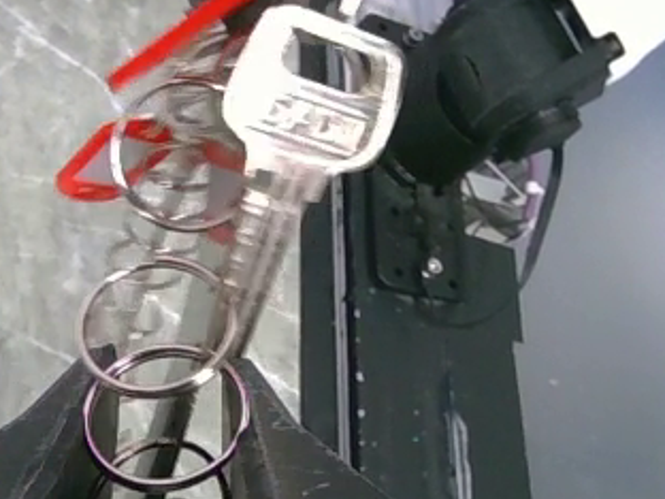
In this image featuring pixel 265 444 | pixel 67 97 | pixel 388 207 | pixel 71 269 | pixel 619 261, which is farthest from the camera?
pixel 619 261

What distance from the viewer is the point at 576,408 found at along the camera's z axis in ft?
1.81

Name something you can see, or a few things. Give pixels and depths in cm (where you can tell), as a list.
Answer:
- ring chain (158, 401)
- silver metal key (303, 122): 11.5 cm

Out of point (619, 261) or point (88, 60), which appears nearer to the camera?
point (88, 60)

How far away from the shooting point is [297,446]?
3.98 inches

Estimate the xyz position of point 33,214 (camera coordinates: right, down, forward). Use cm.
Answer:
(-15.0, -1.8, 40.4)

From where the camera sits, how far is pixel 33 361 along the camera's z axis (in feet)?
1.24

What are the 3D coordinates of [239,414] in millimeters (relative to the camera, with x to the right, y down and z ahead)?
(-13, 23, 113)

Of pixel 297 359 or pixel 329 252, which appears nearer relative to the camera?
pixel 297 359

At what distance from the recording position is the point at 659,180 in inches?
27.42

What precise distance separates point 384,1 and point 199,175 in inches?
19.73

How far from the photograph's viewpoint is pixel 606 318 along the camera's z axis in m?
0.60

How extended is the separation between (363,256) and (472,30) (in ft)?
0.46

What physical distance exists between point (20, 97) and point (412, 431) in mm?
282

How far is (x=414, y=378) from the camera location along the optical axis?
490mm

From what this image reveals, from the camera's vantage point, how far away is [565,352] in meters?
0.56

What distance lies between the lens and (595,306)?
1.963 ft

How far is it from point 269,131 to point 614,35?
0.35 meters
